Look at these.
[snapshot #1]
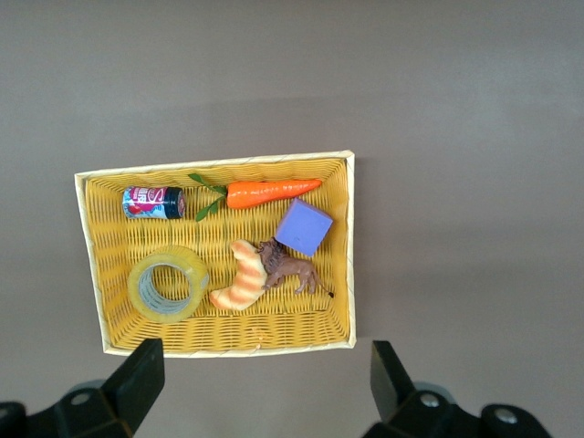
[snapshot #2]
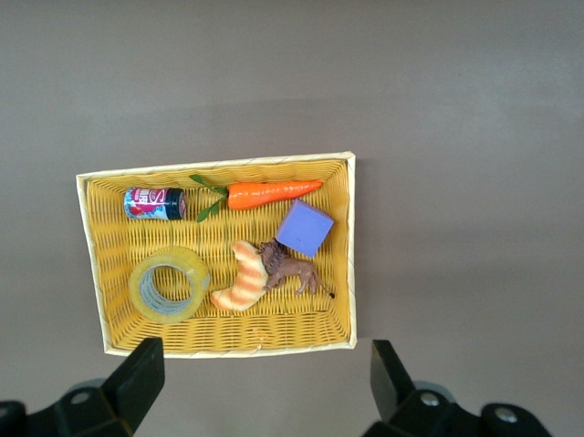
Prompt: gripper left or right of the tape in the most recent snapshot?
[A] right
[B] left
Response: A

